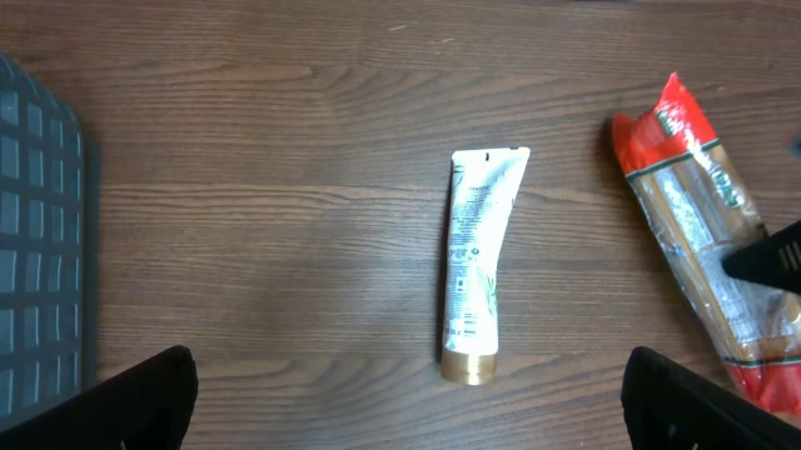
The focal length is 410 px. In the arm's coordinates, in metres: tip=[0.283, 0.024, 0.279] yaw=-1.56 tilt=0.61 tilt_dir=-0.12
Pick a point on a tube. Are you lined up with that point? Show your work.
Tube: pixel (488, 170)
Going straight down, the gripper lands at: (373, 309)
Gap right in the picture ≈ 0.102 m
Gap up in the picture ≈ 0.126 m
Picture right, in the arm's axes = (cos(yaw), sin(yaw)) = (cos(-1.56), sin(-1.56)) = (0.011, -1.000)
Picture up, in the arm's axes = (-sin(yaw), cos(yaw)) = (1.000, 0.011)
Move = gap right * picture right + gap up * picture up = 0.102 * (0.011, -1.000) + 0.126 * (1.000, 0.011) = (0.127, -0.101) m
New position = tip + move = (0.283, 0.024) + (0.127, -0.101) = (0.410, -0.077) m
Distance to move = sqrt(0.127^2 + (-0.101)^2) = 0.162 m
Lined up (within 0.02 m)? 0.162 >= 0.02, so no
